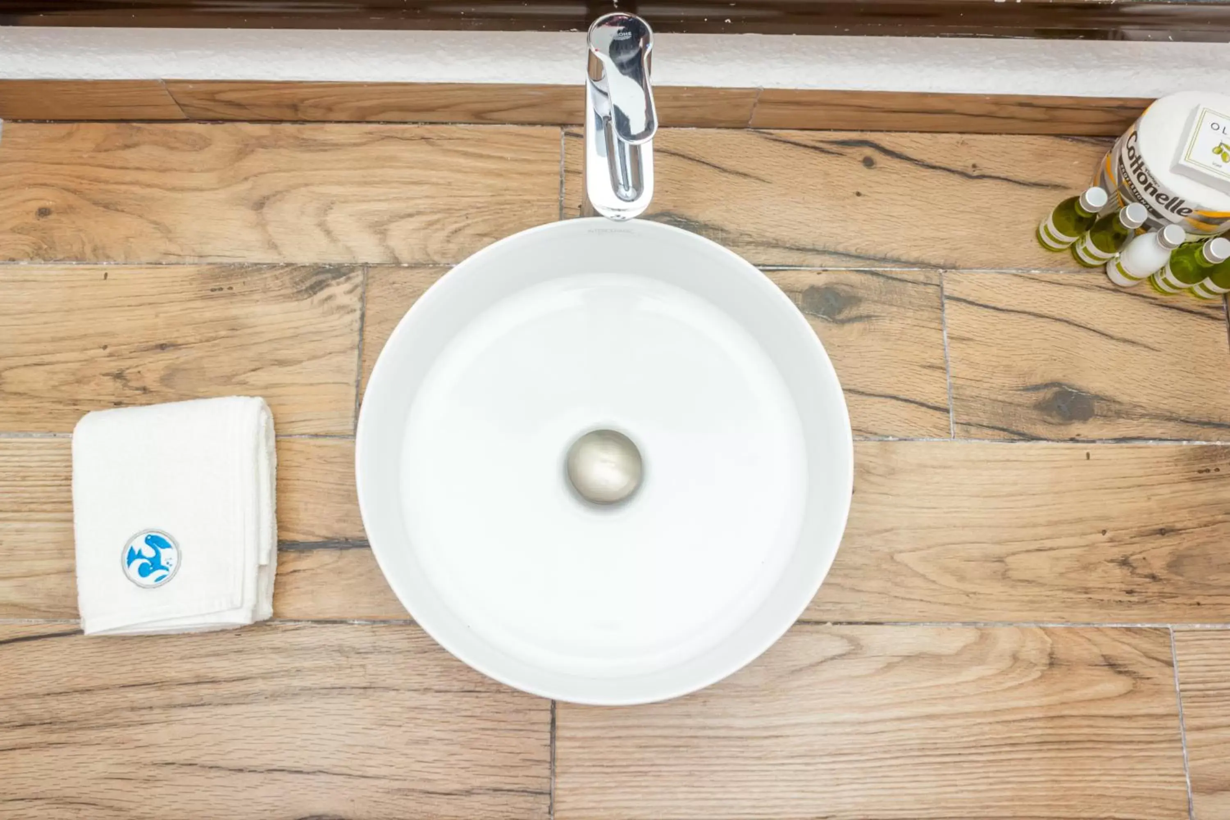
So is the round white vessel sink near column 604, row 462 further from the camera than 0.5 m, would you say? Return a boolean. True
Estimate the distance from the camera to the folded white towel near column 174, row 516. Approx. 1.000 m
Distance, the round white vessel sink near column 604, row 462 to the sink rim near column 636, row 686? Approx. 0.169 m
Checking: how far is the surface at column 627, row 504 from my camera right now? Approx. 0.862 m
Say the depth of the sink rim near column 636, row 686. Approx. 0.809 m
